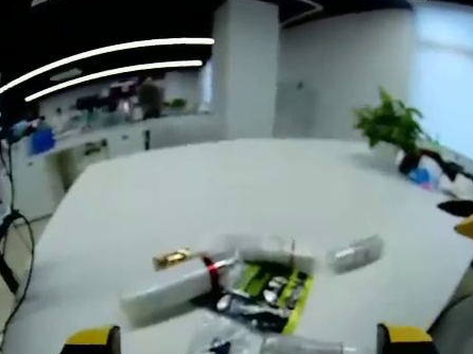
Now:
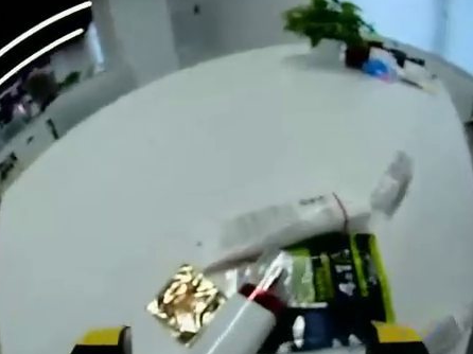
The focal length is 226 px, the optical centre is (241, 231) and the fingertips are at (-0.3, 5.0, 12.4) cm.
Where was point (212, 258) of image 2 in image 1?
[202, 249]
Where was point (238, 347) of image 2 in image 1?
[180, 290]
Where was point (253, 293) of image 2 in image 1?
[210, 267]
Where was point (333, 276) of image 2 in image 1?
[264, 285]
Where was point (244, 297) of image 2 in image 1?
[203, 265]
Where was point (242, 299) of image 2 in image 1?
[200, 265]
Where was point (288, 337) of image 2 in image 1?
[216, 302]
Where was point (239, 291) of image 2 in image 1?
[201, 259]
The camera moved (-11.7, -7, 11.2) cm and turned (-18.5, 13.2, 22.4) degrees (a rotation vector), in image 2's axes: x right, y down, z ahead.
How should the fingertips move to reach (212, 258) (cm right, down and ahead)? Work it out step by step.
Match in image 1: (202, 249)
Lens distortion: small
Corrected for the turn = (202, 249) rotated by (18.5, -13.2, -22.4) degrees = (141, 201)
Disparity in x = 141 - 212 = -71 px
Pixels from centre = 141 - 241 = -100 px
Depth = (focal length * move right - pixels from centre * move ahead) / disparity = (226 * (-11.7) - (-100) * 11.2) / (-71) = (-2644.2 - (-1120)) / (-71) = -1524.2 / (-71) = 21.5 cm
Right of the camera = (x - centre x) * depth / focal length = (212 - 241) * 21.5 / 226 = -2.8 cm
Down from the camera = (y - centre y) * depth / focal length = (258 - 231) * 21.5 / 226 = 2.6 cm
Offset = (right, down, depth) - fingertips = (-2.8, 2.6, 21.5) - (-0.3, 5.0, 12.4) = (-2.5, -2.4, 9.1) cm
Would the fingertips close on that exact spot? no
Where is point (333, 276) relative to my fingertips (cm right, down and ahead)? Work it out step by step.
Match in image 1: (264, 285)
Lens distortion: small
Corrected for the turn = (264, 285) rotated by (18.5, -13.2, -22.4) degrees = (217, 210)
Disparity in x = 217 - 333 = -116 px
Pixels from centre = 217 - 241 = -24 px
Depth = (focal length * move right - pixels from centre * move ahead) / disparity = (226 * (-11.7) - (-24) * 11.2) / (-116) = (-2644.2 - (-268.8)) / (-116) = -2375.4 / (-116) = 20.5 cm
Right of the camera ≈ 9.0 cm
Down from the camera ≈ 4.3 cm
Offset = (right, down, depth) - fingertips = (9.0, 4.3, 20.5) - (-0.3, 5.0, 12.4) = (9.3, -0.7, 8.1) cm
Would the fingertips close on that exact spot? no
